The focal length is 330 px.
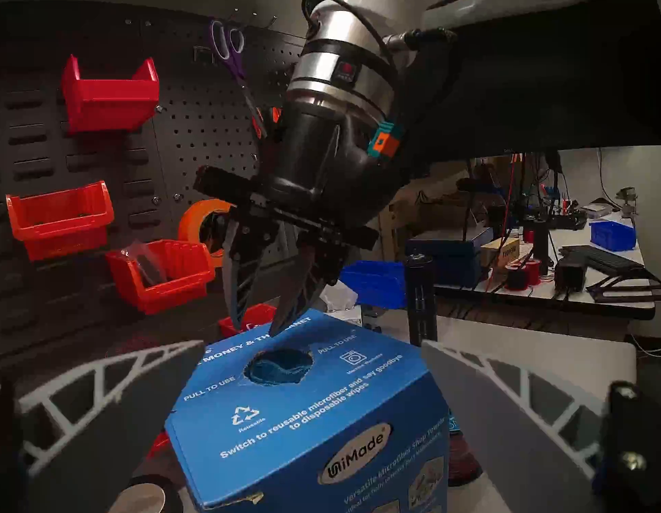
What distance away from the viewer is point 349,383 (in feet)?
0.731

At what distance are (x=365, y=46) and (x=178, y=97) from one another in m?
0.472

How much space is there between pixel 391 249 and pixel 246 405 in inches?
41.30

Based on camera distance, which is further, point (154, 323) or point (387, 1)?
point (154, 323)

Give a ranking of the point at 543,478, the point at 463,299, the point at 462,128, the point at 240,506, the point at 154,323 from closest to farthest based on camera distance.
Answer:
the point at 543,478
the point at 240,506
the point at 154,323
the point at 462,128
the point at 463,299

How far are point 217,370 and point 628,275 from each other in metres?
0.981

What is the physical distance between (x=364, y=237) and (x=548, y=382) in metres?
0.198

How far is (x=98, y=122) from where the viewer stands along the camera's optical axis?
15.68 inches

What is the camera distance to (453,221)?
1.224 meters

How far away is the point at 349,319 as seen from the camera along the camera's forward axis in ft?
2.437

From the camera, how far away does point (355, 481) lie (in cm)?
18.8

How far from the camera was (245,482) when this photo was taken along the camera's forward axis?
0.149 m

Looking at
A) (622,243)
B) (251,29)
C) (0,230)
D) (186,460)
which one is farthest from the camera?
(622,243)

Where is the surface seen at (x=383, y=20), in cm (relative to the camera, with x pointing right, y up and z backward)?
(3.5, 14.8, -19.5)

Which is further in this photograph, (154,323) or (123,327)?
(154,323)

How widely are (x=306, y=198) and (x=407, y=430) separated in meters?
0.166

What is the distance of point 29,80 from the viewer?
0.365 meters

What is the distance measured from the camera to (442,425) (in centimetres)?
24.2

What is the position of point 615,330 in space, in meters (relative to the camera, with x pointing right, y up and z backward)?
(0.700, -0.180, -0.732)

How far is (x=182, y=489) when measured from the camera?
40.6 cm

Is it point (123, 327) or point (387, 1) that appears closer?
point (387, 1)

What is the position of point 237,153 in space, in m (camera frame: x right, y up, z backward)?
(-0.181, 0.204, -0.635)

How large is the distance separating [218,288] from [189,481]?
1.600ft
